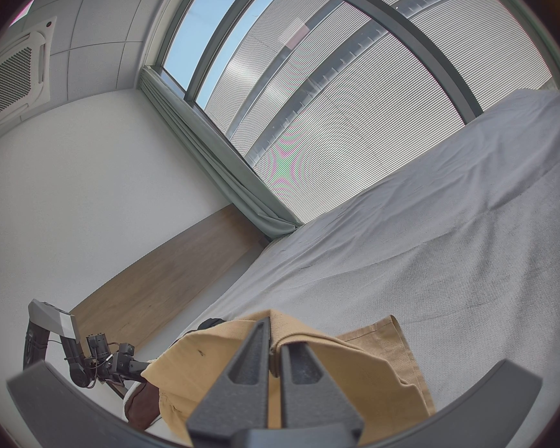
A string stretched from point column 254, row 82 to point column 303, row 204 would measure 987 millimeters.
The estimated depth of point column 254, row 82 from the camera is 1001 millimeters.
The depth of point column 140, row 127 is 1132 millimeters.
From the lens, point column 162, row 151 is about 1193 millimeters away.
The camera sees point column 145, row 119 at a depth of 1195 millimeters.
